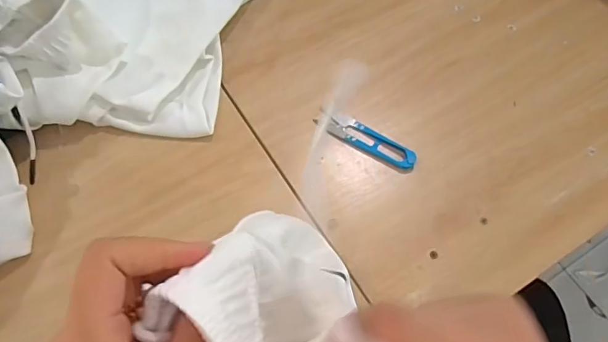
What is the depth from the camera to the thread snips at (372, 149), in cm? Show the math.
Edge pixels: (330, 120), (414, 166)
True size across the view ≈ 10.5 cm
Apparent size = √((414 − 330)² + (166 − 120)²) = 96 px
Focal length ≈ 480 px
Depth = focal length × true size ÷ apparent size = 480 × 10.5 ÷ 96 = 52.5 cm
